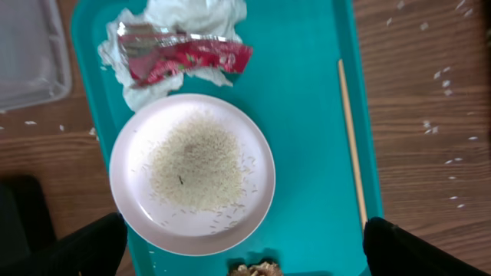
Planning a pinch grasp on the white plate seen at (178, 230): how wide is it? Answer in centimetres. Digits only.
18.4
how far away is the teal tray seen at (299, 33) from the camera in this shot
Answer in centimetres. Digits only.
27.7
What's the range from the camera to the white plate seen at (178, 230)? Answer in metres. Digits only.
0.302
